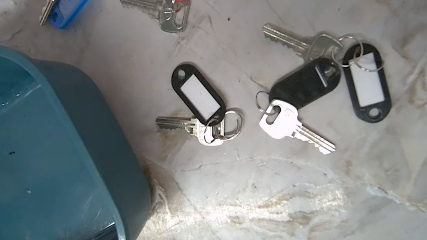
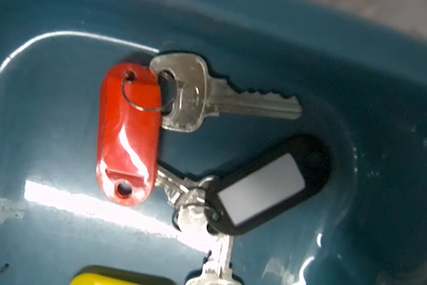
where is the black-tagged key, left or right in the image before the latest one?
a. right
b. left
a
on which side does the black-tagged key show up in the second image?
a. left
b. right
b
